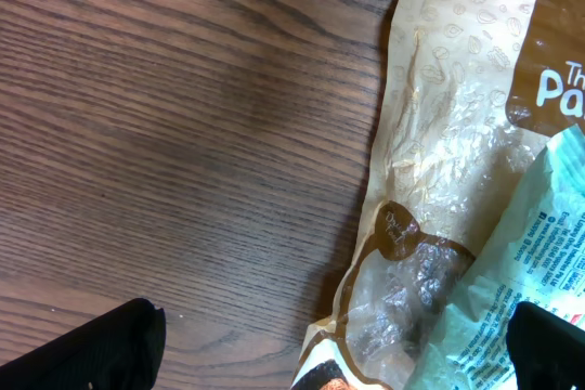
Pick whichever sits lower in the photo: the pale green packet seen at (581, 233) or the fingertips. The fingertips
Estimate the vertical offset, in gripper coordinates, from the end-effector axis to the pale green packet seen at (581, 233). Up: 2.4 centimeters
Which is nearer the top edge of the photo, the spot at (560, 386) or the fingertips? The fingertips
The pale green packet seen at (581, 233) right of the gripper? Yes
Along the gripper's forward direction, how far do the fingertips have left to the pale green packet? 0.6 centimeters
